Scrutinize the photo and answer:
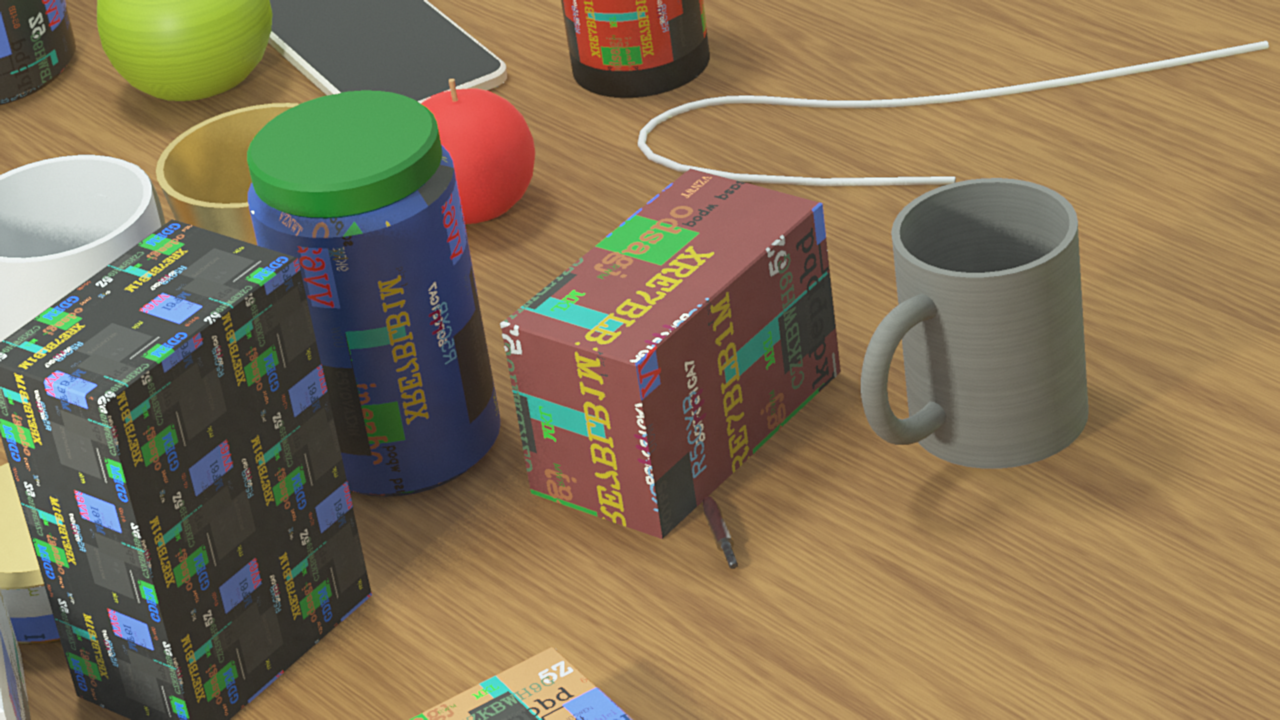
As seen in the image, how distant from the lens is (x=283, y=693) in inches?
45.51

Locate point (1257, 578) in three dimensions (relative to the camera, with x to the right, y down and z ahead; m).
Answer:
(0.223, 0.079, 1.140)

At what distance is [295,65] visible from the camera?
5.102 feet

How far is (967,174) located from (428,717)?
42.7 centimetres

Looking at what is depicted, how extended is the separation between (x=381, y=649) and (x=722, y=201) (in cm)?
22.5

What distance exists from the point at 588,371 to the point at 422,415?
8.2 cm

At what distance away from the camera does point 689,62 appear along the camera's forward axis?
1491mm

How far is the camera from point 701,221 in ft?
4.050

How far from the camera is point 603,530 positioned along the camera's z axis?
1.213 metres

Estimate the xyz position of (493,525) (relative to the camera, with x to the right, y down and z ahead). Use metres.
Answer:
(-0.057, 0.064, 1.225)

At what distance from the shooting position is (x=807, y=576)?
1174 millimetres

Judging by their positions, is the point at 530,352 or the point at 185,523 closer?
the point at 185,523

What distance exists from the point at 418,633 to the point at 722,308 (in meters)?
0.167

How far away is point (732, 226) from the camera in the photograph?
1.228 metres

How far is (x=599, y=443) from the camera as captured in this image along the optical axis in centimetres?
119.5

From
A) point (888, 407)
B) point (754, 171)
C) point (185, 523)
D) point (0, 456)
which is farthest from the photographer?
point (754, 171)

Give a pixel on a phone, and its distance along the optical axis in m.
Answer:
[381,47], 1.547 m

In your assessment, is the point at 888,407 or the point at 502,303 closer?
the point at 888,407
